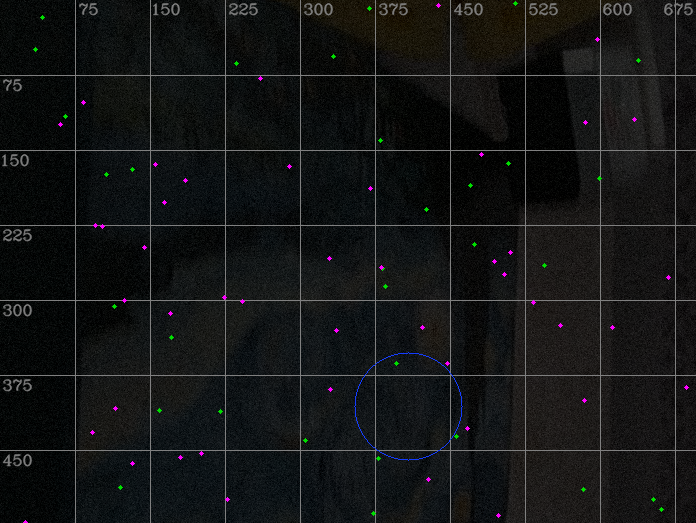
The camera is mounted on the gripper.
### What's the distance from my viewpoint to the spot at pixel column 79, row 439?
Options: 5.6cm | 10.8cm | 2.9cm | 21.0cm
10.8cm

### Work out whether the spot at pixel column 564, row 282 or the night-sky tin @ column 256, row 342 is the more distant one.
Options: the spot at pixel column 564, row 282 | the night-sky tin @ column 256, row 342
the spot at pixel column 564, row 282

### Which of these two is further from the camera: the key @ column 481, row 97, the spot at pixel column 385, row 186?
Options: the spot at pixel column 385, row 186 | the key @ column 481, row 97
the key @ column 481, row 97

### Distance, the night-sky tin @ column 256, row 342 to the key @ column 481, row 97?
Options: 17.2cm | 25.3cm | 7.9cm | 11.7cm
11.7cm

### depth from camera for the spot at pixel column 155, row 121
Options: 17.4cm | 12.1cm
12.1cm

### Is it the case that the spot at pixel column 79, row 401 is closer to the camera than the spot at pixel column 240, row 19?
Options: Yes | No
Yes

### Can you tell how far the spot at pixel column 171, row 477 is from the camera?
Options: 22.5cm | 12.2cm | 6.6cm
12.2cm

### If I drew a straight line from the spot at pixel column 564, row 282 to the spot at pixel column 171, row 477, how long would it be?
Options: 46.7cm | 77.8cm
46.7cm

